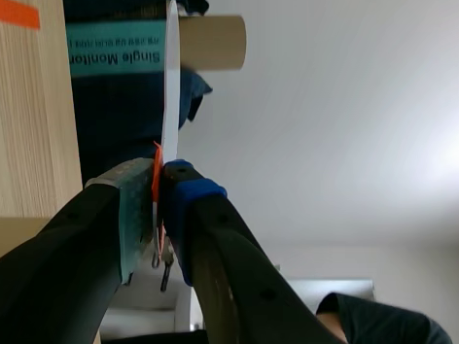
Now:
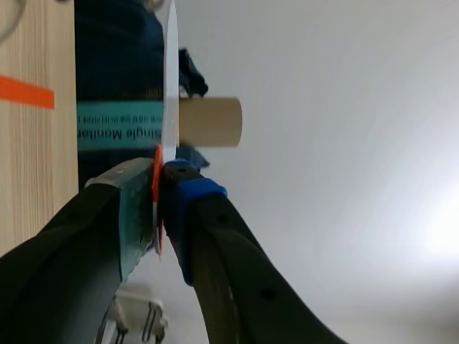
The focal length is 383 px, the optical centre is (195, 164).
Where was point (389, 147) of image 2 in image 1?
[400, 69]
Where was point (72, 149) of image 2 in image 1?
[65, 76]
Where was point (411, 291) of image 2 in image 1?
[413, 214]
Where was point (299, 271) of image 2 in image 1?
[303, 198]
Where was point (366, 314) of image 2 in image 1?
[367, 237]
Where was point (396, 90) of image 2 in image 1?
[412, 6]
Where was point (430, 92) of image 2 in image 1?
[449, 7]
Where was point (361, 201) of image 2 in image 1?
[368, 127]
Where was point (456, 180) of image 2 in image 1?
out of view
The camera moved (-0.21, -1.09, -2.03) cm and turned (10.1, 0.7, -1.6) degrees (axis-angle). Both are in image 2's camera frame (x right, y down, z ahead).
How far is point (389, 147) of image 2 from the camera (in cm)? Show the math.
Same point in image 1: (400, 69)
Lens distortion: small
Corrected for the turn = (400, 69) rotated by (-10.1, -0.7, 1.6) degrees = (390, 144)
Disparity in y = 144 - 147 = -3 px, too small to triangulate
Depth ~ 116.6 cm
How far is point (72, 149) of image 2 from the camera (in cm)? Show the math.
Same point in image 1: (65, 76)
Lens distortion: small
Corrected for the turn = (65, 76) rotated by (-10.1, -0.7, 1.6) degrees = (65, 141)
Disparity in y = 141 - 149 = -8 px, too small to triangulate
Depth ~ 44.3 cm
